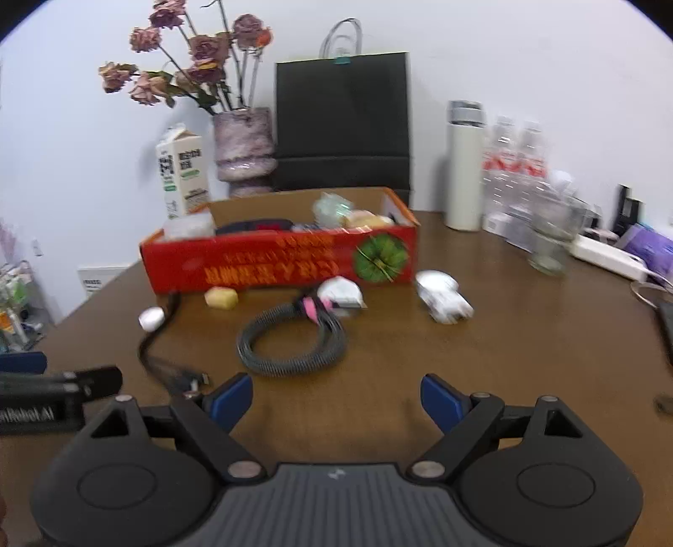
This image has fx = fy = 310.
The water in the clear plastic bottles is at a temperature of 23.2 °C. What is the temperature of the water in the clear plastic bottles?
23.2 °C
How far off is the surface at [260, 92] from whoever took this picture?
approx. 55.3 centimeters
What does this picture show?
A robot gripper's view of a brown table holding a red box, a vase of flowers, a coiled cable, bottles and other small items.
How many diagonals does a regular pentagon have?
Five
Checking: how far is the tabletop at pixel [483, 357] from my camera right now?
approx. 23.3 centimeters
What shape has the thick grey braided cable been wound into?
It is coiled into a ring.
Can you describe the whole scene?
A cluttered brown table stands against a pale wall, with an open red box, a vase of dried-looking flowers and a black paper bag towards the back. Cables and small items lie in front of the box, while bottles and a clear glass stand to the right. A dark gripper with blue pads reaches in from the bottom of the view.
